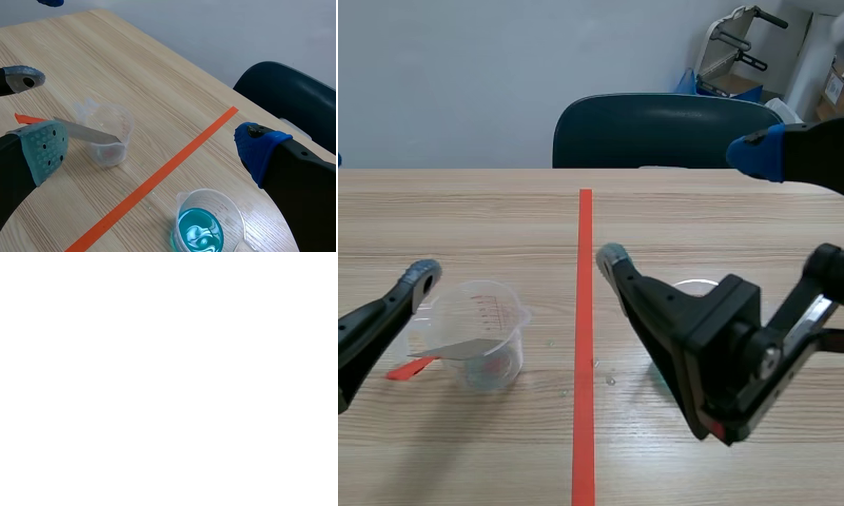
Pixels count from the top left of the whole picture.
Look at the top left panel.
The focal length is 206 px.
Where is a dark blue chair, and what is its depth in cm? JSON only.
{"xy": [294, 96], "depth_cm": 57.9}
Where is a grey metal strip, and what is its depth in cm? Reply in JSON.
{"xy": [87, 133], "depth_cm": 32.1}
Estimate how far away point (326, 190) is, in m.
0.063
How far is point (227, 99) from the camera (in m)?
0.570
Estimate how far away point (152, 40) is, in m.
0.718
